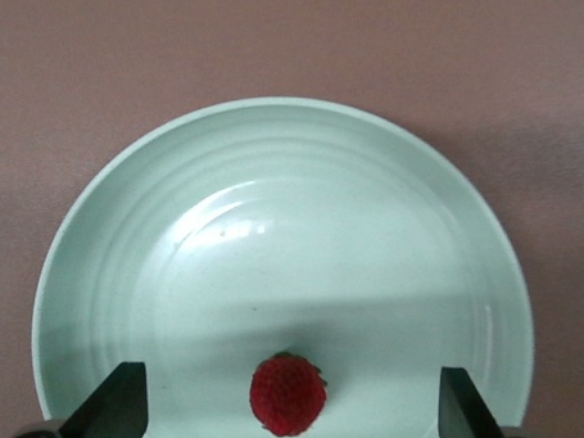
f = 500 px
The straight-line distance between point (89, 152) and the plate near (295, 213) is 97 millimeters.
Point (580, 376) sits 216 millimeters from the camera.
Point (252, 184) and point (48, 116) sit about 98 millimeters from each other.
